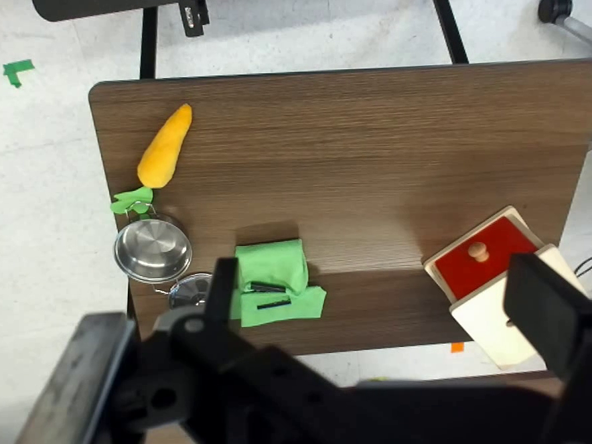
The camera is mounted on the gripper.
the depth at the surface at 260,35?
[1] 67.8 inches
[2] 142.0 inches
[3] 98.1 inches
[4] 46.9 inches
[4]
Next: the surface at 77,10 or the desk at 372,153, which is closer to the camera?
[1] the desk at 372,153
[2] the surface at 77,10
[2]
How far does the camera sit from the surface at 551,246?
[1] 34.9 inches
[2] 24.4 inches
[2]
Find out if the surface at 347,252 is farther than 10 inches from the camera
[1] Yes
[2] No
[1]
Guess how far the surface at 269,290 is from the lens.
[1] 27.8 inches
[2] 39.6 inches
[1]
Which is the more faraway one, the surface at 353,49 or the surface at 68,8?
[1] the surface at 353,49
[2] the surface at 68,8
[1]
